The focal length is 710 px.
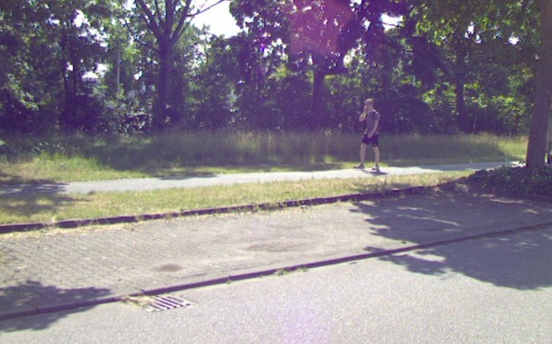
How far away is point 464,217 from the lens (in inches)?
453

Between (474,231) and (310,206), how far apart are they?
277 centimetres

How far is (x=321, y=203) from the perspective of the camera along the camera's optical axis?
40.0 ft

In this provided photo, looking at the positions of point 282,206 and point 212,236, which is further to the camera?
point 282,206

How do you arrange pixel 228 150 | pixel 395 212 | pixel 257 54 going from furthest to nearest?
pixel 257 54 → pixel 228 150 → pixel 395 212

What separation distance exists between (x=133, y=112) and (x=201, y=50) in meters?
5.46

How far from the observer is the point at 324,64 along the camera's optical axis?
2830 cm

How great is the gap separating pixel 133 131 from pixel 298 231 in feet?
63.3

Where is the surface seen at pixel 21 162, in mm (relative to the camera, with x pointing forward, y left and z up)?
(15558, 5618, 214)

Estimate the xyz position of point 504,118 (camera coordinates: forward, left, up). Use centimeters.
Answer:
(4386, -1397, 319)

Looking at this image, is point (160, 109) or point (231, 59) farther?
point (231, 59)

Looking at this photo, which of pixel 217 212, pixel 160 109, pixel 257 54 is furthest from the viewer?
pixel 257 54

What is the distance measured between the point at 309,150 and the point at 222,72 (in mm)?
12749

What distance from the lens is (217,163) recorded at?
1782cm

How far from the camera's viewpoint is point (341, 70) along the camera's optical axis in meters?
34.6

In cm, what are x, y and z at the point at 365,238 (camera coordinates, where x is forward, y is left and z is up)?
(947, -116, -83)

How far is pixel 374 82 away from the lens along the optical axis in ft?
132

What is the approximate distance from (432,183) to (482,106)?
104 feet

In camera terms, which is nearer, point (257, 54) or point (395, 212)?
point (395, 212)

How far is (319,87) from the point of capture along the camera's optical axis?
35332 mm

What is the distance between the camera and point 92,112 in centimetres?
2855

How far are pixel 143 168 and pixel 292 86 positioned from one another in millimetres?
22863

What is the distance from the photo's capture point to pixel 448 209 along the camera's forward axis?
40.3ft
